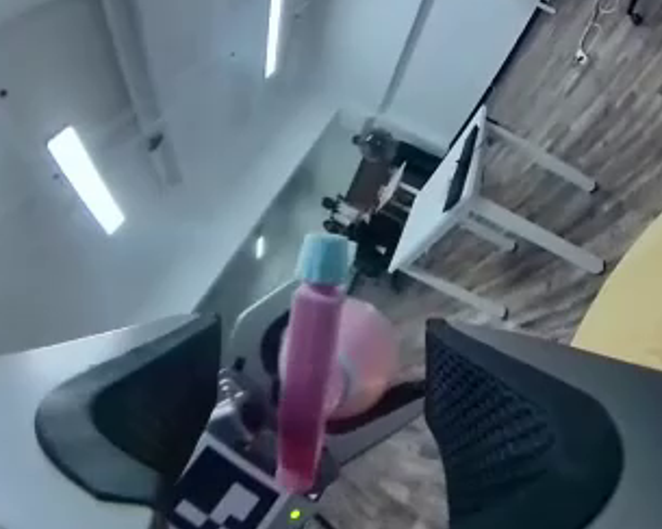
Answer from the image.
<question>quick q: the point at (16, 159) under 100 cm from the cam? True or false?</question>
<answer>False.</answer>
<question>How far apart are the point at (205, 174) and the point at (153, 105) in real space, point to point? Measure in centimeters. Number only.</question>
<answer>178.5</answer>
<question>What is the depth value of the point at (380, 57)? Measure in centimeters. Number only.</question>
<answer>473.6</answer>
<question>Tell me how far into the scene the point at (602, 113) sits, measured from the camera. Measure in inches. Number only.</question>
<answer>67.1</answer>
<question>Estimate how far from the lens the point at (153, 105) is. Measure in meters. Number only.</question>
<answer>3.138</answer>
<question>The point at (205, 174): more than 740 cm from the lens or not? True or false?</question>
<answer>False.</answer>
